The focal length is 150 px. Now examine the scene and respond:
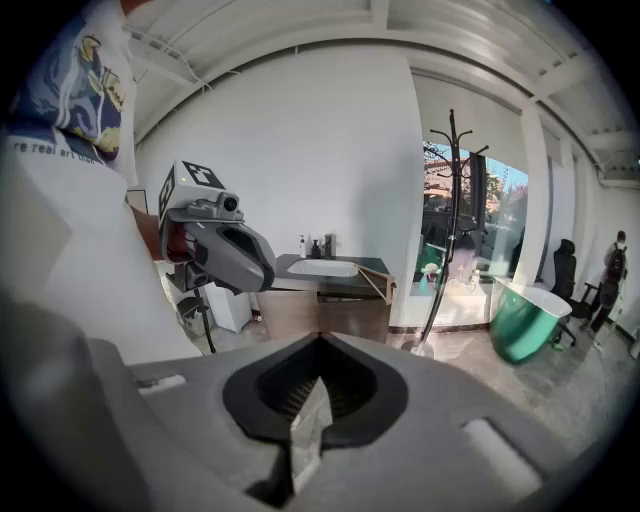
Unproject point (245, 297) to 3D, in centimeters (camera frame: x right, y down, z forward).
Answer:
(-71.9, 40.0, 131.6)

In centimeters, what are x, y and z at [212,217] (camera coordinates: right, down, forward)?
(-11.5, -4.0, 13.7)

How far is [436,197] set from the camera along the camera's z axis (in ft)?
3.61

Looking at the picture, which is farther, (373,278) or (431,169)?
(431,169)

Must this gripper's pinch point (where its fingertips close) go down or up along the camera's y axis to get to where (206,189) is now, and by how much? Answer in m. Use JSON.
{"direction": "up", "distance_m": 0.121}

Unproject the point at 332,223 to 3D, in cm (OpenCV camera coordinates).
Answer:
(8.3, -23.5, 109.1)

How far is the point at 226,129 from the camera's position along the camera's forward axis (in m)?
1.02

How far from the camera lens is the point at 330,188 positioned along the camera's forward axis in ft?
3.36

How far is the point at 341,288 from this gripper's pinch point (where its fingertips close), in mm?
617

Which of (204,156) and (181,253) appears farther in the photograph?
(204,156)

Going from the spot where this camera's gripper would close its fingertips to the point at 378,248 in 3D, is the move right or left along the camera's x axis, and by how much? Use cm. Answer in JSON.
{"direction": "right", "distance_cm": 43.3}

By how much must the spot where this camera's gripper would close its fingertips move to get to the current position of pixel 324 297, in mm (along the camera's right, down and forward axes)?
(24, 158, 632)

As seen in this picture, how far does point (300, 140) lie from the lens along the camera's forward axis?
0.96 m

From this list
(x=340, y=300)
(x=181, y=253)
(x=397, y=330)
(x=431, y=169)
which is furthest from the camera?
(x=397, y=330)

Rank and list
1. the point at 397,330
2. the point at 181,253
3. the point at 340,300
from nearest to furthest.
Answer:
the point at 181,253 < the point at 340,300 < the point at 397,330

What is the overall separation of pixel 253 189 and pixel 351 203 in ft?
2.63

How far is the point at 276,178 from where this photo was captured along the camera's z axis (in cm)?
107.3

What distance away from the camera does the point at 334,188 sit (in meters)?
1.02

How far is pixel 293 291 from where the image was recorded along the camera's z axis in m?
0.76

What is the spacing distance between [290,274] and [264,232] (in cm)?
58.2

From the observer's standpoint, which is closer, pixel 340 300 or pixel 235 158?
pixel 340 300

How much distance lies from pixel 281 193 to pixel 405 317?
4.876 ft

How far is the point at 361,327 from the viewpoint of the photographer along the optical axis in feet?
2.45

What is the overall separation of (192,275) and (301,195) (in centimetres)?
106.6

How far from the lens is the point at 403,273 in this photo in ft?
3.58

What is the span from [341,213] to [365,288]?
59.6 centimetres

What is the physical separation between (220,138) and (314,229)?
1279mm
